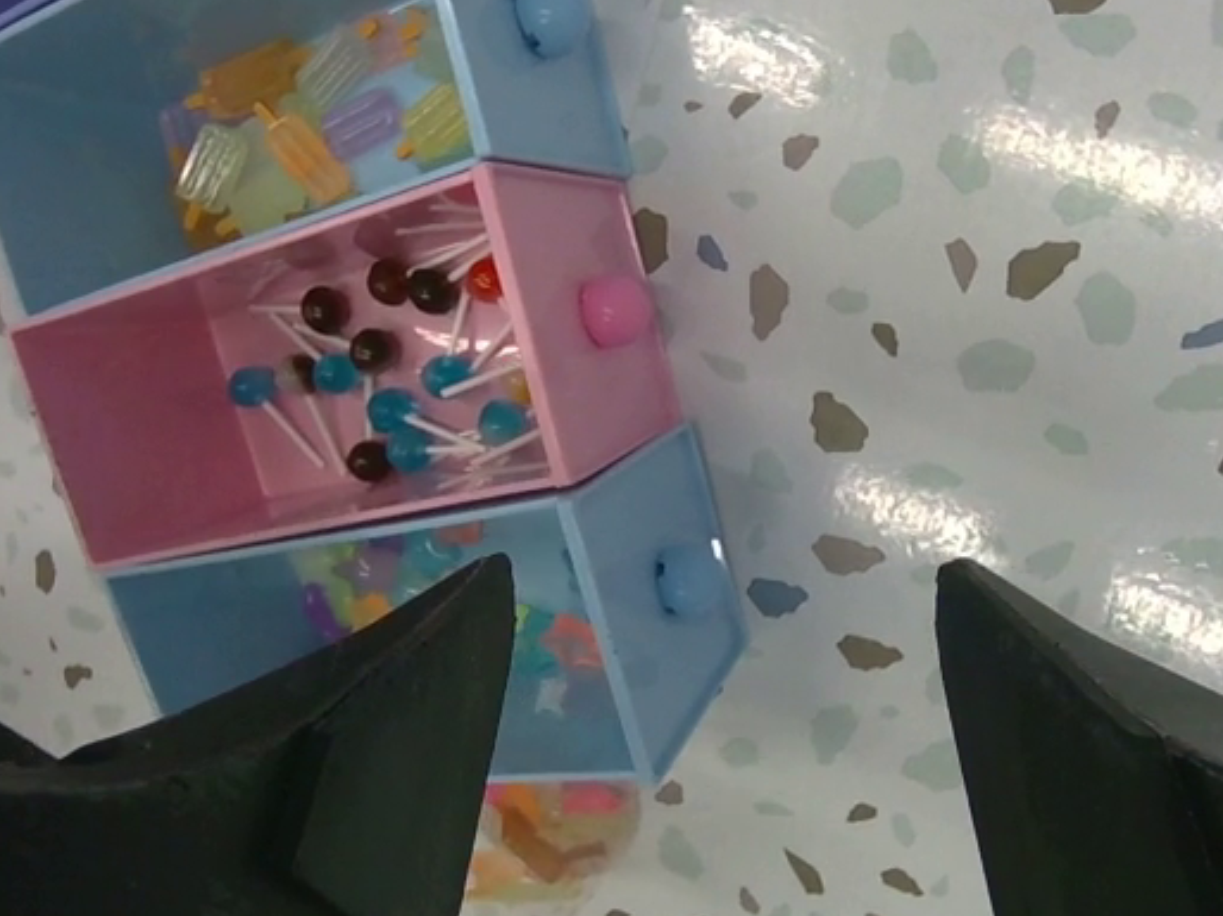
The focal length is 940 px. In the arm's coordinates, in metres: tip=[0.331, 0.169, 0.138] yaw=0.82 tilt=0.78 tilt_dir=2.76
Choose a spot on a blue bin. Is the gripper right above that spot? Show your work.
Blue bin: at (63, 96)
Where the gripper would land: (875, 461)
Offset right in the image ~ -0.242 m
Offset up in the image ~ 0.108 m
Image right, in the arm's axes = (cos(yaw), sin(yaw)) = (cos(0.82), sin(0.82)) = (0.682, 0.731)
Image up, in the arm's axes = (-sin(yaw), cos(yaw)) = (-0.731, 0.682)
Move = offset right * image right + offset up * image up = -0.242 * (0.682, 0.731) + 0.108 * (-0.731, 0.682) = (-0.244, -0.103) m
Target = tip + move = (0.331, 0.169) + (-0.244, -0.103) = (0.087, 0.066) m
Length of the move = sqrt((-0.244)**2 + (-0.103)**2) = 0.265 m
Lined up (within 0.02 m)? 0.265 >= 0.02, so no
